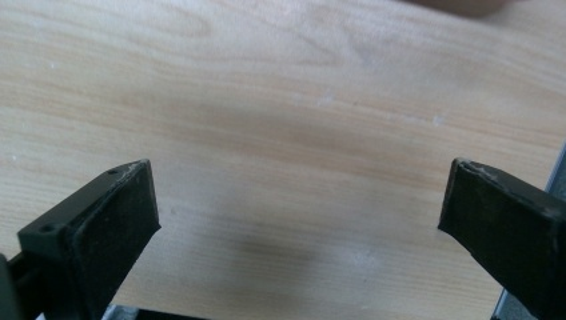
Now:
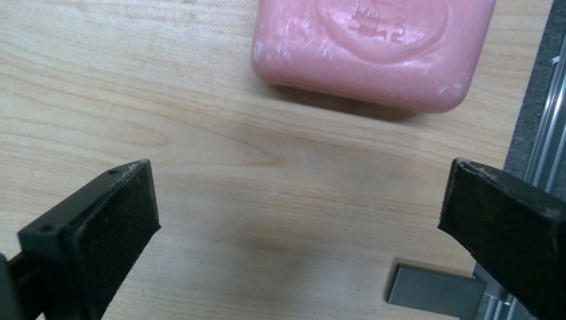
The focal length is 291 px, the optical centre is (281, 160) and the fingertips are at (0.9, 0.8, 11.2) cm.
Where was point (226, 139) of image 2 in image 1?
[277, 30]
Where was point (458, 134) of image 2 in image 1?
[545, 37]
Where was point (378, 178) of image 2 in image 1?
[447, 86]
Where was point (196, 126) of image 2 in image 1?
[243, 12]
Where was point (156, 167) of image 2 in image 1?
[194, 64]
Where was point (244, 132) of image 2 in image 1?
[299, 23]
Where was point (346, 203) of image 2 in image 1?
[408, 115]
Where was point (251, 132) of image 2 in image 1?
[307, 23]
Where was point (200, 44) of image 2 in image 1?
out of view
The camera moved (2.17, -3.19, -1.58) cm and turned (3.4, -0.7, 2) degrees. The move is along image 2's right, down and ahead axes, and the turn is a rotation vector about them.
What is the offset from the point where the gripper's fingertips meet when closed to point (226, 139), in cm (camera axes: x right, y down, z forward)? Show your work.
Match in image 1: (277, 30)
Lens distortion: small
Corrected for the turn = (277, 30) rotated by (-3.4, 0.7, -2) degrees = (276, 50)
Shift in y = 50 - 139 = -89 px
Pixels from centre = 50 - 160 = -110 px
Depth = (focal length · move down - pixels from centre · move ahead) / shift = (291 · (-3.19) - (-110) · (-1.58)) / (-89) = (-928.29 - 173.8) / (-89) = -1102.09 / (-89) = 12.4 cm
Right of the camera = (x - centre x) · depth / focal length = (226 - 281) · 12.4 / 291 = -2.3 cm
Down from the camera = (y - centre y) · depth / focal length = (139 - 160) · 12.4 / 291 = -0.9 cm
Offset = (right, down, depth) - fingertips = (-2.3, -0.9, 12.4) - (0.9, 0.8, 11.2) = (-3.2, -1.7, 1.2) cm
Is that point where the fingertips would close? no
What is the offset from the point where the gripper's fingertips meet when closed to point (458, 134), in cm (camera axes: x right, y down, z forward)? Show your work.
Match in image 1: (545, 37)
Lens distortion: small
Corrected for the turn = (545, 37) rotated by (-3.4, 0.7, -2) degrees = (541, 47)
Shift in y = 47 - 134 = -87 px
Pixels from centre = 47 - 160 = -113 px
Depth = (focal length · move down - pixels from centre · move ahead) / shift = (291 · (-3.19) - (-113) · (-1.58)) / (-87) = (-928.29 - 178.54) / (-87) = -1106.83 / (-87) = 12.7 cm
Right of the camera = (x - centre x) · depth / focal length = (458 - 281) · 12.7 / 291 = 7.7 cm
Down from the camera = (y - centre y) · depth / focal length = (134 - 160) · 12.7 / 291 = -1.1 cm
Offset = (right, down, depth) - fingertips = (7.7, -1.1, 12.7) - (0.9, 0.8, 11.2) = (6.8, -1.9, 1.5) cm
Is that point where the fingertips would close? no
